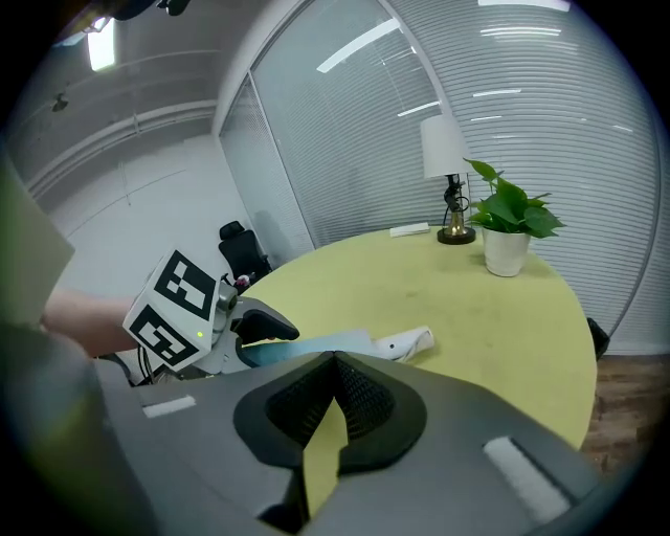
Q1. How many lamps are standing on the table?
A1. One

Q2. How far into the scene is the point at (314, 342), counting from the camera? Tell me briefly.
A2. 202mm.

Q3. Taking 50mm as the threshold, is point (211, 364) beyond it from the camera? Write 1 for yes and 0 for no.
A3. 1

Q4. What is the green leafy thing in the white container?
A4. A potted plant

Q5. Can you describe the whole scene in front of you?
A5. A round yellow table stands in a room with pale walls and large glass panels covered by blinds. On it are a lamp, a potted plant and some white and light blue items, while an office chair sits in the background. A person's arm is on the left, beside another gripper carrying black and white square markers.

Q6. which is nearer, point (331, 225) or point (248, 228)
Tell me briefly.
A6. That's point (331, 225).

